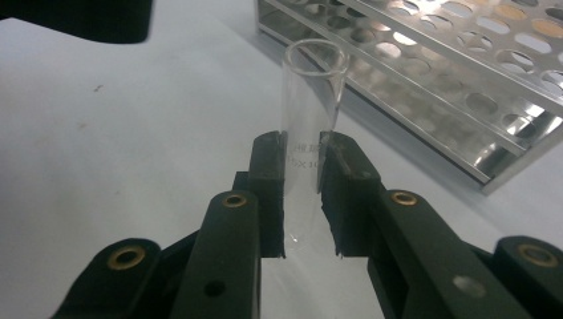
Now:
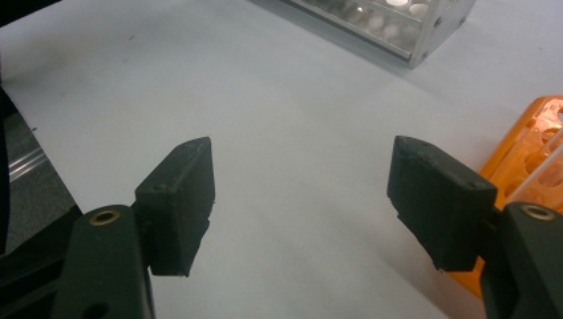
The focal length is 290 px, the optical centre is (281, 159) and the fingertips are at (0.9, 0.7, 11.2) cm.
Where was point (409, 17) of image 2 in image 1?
[514, 144]
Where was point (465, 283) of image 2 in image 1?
out of view
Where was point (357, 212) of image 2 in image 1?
out of view
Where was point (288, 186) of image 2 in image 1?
out of view
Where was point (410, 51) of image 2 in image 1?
[492, 175]
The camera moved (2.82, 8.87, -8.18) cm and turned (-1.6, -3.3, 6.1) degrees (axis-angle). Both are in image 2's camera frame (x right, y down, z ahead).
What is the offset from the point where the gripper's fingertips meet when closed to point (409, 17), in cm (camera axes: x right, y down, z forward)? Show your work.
In image 1: (514, 144)
Lens distortion: small
Without the rotation = (514, 144) rotated by (1.6, 3.3, -6.1) degrees = (540, 108)
Shift in x = 540 - 409 = 131 px
Pixels from centre = 540 - 281 = 259 px
Depth = (focal length * move right - pixels from centre * move ahead) / shift = (290 * 2.82 - 259 * (-8.18)) / 131 = (817.8 - (-2118.62)) / 131 = 2936.42 / 131 = 22.4 cm
Right of the camera = (x - centre x) * depth / focal length = (409 - 281) * 22.4 / 290 = 9.9 cm
Down from the camera = (y - centre y) * depth / focal length = (17 - 159) * 22.4 / 290 = -11.0 cm
From the fingertips = (right, down, depth) - fingertips = (9.9, -11.0, 22.4) - (0.9, 0.7, 11.2) = (9.0, -11.7, 11.2) cm
Is that point where the fingertips would close? no
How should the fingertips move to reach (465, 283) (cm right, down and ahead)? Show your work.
In image 1: out of view, so can't triangulate
Depth ~ 13.7 cm
Right of the camera ~ 8.8 cm
Down from the camera ~ 6.0 cm
From the fingertips = (right, down, depth) - fingertips = (8.8, 6.0, 13.7) - (0.9, 0.7, 11.2) = (7.9, 5.3, 2.5) cm
Is that point where the fingertips would close? no
